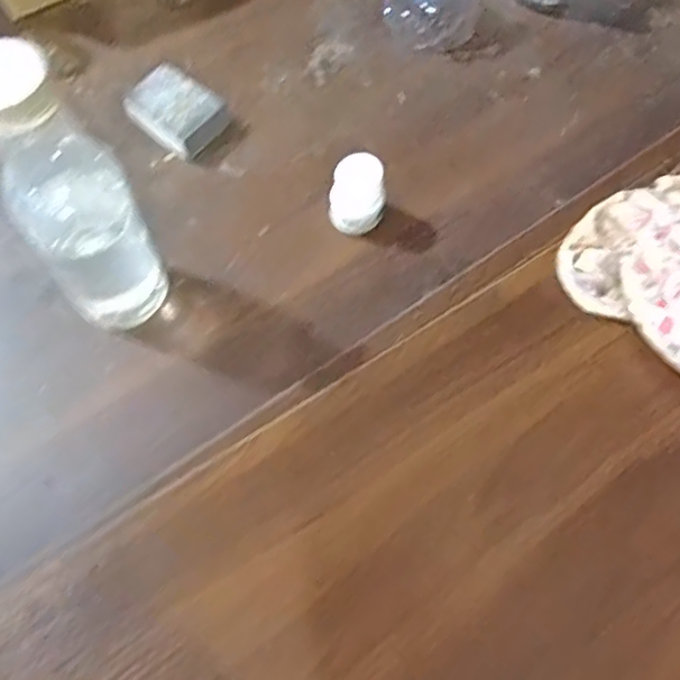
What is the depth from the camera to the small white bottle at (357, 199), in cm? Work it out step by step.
Edge pixels: (358, 151), (358, 236)
Physical size across the line of sight ≈ 6.5 cm
Size in the image = 236 - 151 = 85 px
Focal length ≈ 640 px
Distance from the camera = focal length · physical size / size in the image = 640 · 6.5 / 85 = 48.9 cm
